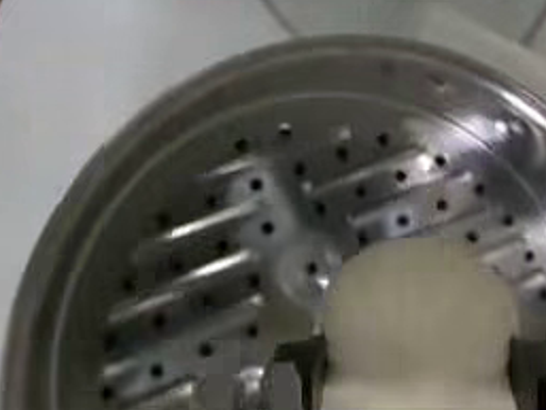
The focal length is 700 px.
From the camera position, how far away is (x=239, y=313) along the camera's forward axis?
1.156 feet

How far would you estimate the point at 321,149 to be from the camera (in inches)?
14.01

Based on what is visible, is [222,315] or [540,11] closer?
[222,315]

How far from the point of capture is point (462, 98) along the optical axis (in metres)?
0.331

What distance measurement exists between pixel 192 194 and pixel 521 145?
0.165 meters

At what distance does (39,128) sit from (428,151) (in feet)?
0.939

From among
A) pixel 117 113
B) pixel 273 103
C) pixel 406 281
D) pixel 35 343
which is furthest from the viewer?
pixel 117 113

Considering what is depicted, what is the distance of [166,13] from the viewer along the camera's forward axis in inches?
20.75

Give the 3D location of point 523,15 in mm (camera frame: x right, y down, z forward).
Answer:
(207, -156, 547)

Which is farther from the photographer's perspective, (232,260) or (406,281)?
(232,260)

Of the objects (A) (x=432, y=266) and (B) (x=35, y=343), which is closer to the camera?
(A) (x=432, y=266)

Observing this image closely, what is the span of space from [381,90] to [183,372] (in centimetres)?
16.7

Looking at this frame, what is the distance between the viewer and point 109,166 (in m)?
0.301

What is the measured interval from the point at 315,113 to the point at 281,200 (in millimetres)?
48

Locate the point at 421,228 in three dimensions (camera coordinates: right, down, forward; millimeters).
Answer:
(78, 12, 358)

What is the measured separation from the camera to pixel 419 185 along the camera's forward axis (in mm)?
358

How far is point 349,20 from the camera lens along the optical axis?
0.534m

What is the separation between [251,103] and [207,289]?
0.095 meters

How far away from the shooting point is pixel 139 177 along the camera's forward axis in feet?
1.081

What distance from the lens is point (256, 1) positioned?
0.534 m

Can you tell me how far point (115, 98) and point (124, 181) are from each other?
0.210 m

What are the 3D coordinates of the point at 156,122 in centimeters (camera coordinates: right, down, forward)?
(-4.8, -3.5, 30.6)

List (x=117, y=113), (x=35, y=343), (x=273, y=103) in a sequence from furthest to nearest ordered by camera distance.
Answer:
(x=117, y=113)
(x=273, y=103)
(x=35, y=343)
